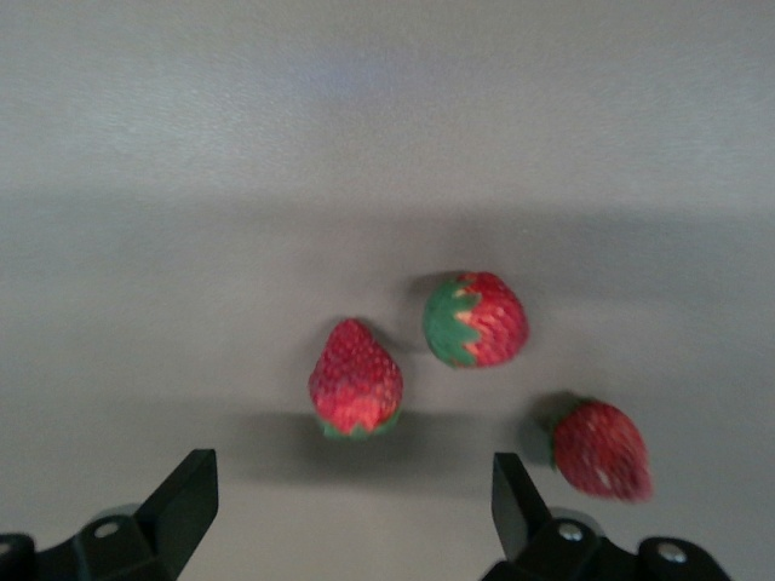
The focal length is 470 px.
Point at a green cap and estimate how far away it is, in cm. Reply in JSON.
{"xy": [447, 324], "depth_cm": 14.0}
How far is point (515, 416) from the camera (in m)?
0.173
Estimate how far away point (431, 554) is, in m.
0.188
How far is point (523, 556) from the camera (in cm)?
9.5
